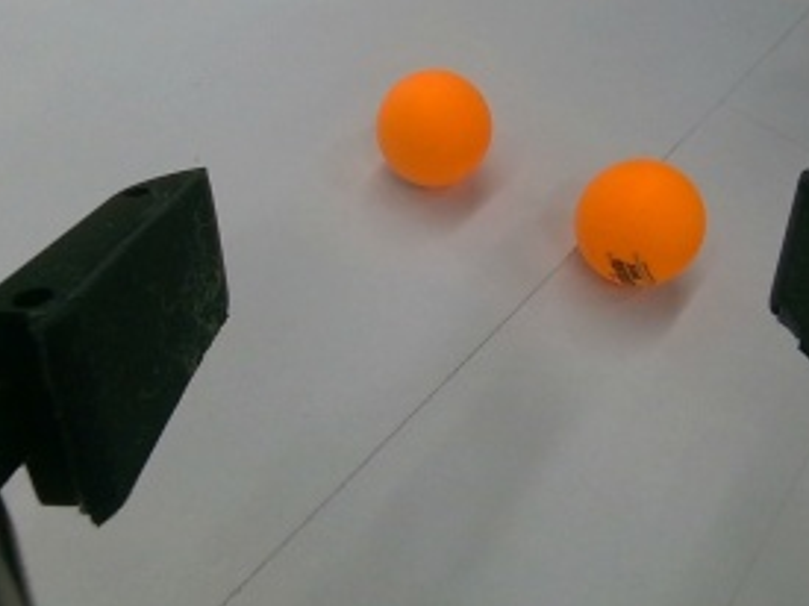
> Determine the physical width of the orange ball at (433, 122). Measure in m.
About 0.037 metres, judging by the image.
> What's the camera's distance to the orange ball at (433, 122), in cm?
20.5 centimetres, roughly.
